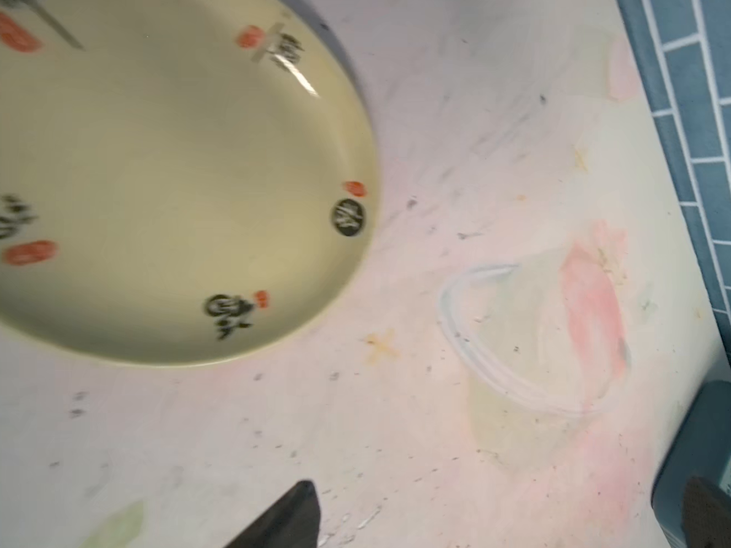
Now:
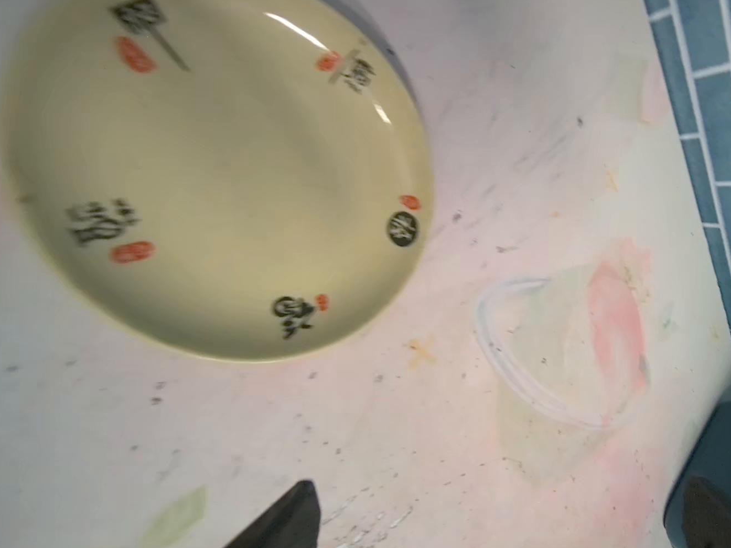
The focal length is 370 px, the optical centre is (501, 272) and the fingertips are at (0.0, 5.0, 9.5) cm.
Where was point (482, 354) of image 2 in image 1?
[448, 346]
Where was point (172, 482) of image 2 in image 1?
[104, 497]
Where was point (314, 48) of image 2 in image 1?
[231, 22]
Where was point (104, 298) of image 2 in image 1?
out of view
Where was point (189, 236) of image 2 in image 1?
[95, 233]
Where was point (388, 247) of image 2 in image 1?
[333, 237]
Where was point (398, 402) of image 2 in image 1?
[357, 399]
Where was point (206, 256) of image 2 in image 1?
[120, 254]
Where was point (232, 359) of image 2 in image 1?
[161, 364]
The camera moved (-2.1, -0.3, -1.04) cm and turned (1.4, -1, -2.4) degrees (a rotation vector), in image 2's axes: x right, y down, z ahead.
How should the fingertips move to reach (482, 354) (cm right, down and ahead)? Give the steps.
In image 1: (448, 346)
Lens distortion: small
With the camera's turn undone = (448, 346) rotated by (-1.4, 1, 2.4) degrees = (451, 353)
Disparity in x = 451 − 482 = -31 px
Pixels from centre = 451 − 501 = -50 px
Depth = (focal length × move right − pixels from centre × move ahead) ÷ disparity = (370 × (-2.1) − (-50) × (-1.04)) ÷ (-31) = (-777 − 52) ÷ (-31) = -829 ÷ (-31) = 26.7 cm
Right of the camera ≈ -1.3 cm
Down from the camera ≈ 5.5 cm
Offset = (right, down, depth) − fingertips = (-1.3, 5.5, 26.7) − (0.0, 5.0, 9.5) = (-1.3, 0.5, 17.2) cm
Would closing now pinch that exact spot? no
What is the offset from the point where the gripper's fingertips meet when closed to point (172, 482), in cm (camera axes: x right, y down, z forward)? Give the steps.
In image 1: (104, 497)
Lens distortion: small
With the camera's turn undone = (104, 497) rotated by (-1.4, 1, 2.4) degrees = (103, 488)
Disparity in x = 103 − 172 = -69 px
Pixels from centre = 103 − 501 = -398 px
Depth = (focal length × move right − pixels from centre × move ahead) ÷ disparity = (370 × (-2.1) − (-398) × (-1.04)) ÷ (-69) = (-777 − 413.92) ÷ (-69) = -1190.92 ÷ (-69) = 17.3 cm
Right of the camera ≈ -15.4 cm
Down from the camera ≈ 9.2 cm
Offset = (right, down, depth) − fingertips = (-15.4, 9.2, 17.3) − (0.0, 5.0, 9.5) = (-15.4, 4.2, 7.8) cm
Would closing now pinch that exact spot? no
